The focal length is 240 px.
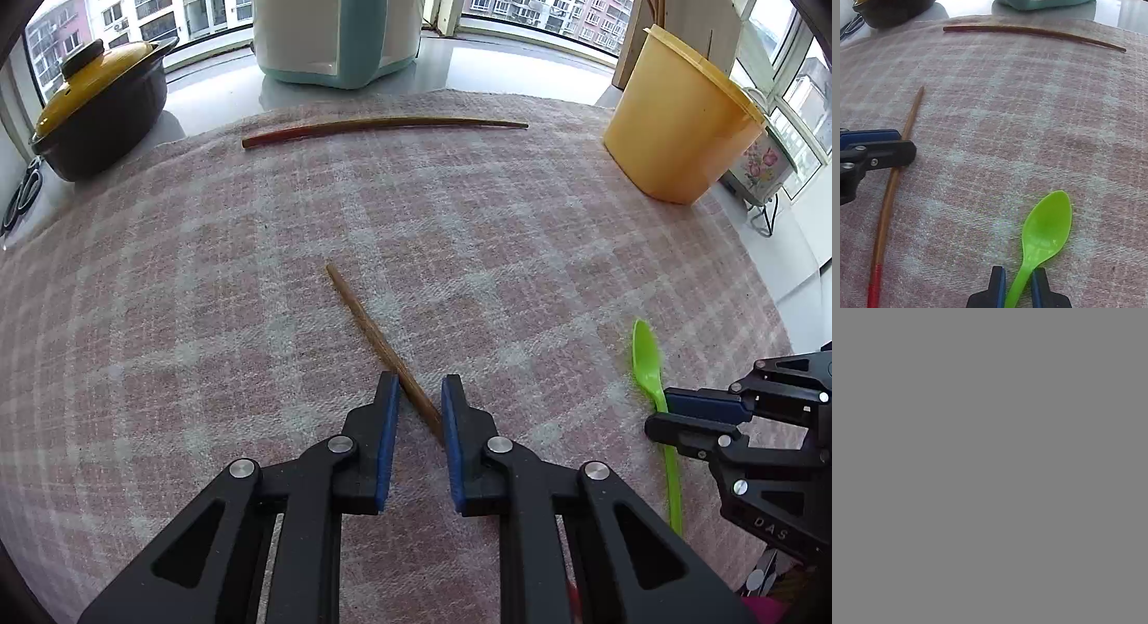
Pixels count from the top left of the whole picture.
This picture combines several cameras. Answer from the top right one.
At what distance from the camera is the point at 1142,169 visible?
0.136 metres

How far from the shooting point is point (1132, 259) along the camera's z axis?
0.353ft

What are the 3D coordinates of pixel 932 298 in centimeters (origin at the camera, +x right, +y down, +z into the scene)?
(-3.8, 8.1, 11.7)

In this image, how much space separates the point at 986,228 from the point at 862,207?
0.102 metres

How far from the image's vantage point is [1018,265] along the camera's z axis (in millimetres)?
119

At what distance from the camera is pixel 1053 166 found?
149mm

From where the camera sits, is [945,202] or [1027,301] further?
[945,202]

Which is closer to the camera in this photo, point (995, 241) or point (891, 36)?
point (995, 241)

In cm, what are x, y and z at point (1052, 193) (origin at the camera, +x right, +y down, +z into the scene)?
(3.4, 2.2, 13.4)

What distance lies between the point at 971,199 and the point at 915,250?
0.160 feet

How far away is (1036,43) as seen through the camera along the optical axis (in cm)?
23.2

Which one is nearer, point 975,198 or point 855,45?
point 975,198

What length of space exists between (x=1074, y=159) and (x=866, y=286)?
0.165 m

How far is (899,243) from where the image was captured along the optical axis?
14.0cm

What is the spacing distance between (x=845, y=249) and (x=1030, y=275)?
138 millimetres

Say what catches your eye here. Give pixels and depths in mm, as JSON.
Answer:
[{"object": "green plastic spoon", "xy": [1047, 224], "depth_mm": 124}]

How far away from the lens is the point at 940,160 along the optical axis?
16.8cm

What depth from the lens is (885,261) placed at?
135 millimetres
